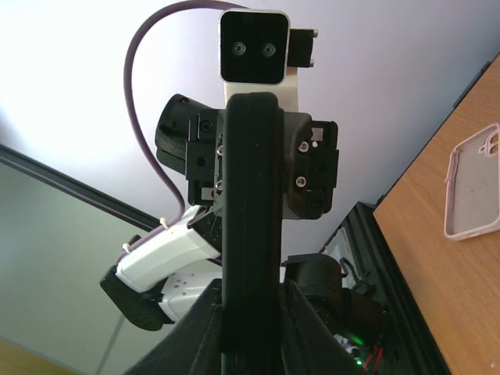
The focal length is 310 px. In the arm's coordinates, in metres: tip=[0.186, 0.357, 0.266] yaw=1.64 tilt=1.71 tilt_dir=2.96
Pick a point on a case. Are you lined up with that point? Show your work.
Case: pixel (473, 195)
Going straight down, the gripper lands: right of the picture
Offset right in the picture ≈ 0.104 m, after correcting for the viewing angle (in raw pixels, the point is left of the landing spot)
Offset up in the picture ≈ 0.281 m
Picture right, in the arm's axes = (cos(yaw), sin(yaw)) = (cos(1.64), sin(1.64)) = (-0.069, 0.998)
Picture up, in the arm's axes = (-sin(yaw), cos(yaw)) = (-0.998, -0.069)
Move = offset right × picture right + offset up × picture up = 0.104 × (-0.069, 0.998) + 0.281 × (-0.998, -0.069) = (-0.288, 0.084) m
Goal = tip + move = (0.186, 0.357) + (-0.288, 0.084) = (-0.102, 0.441) m
Length of the move = √((-0.288)² + 0.084²) = 0.300 m
Lined up (within 0.02 m)? 0.300 ≥ 0.02, so no
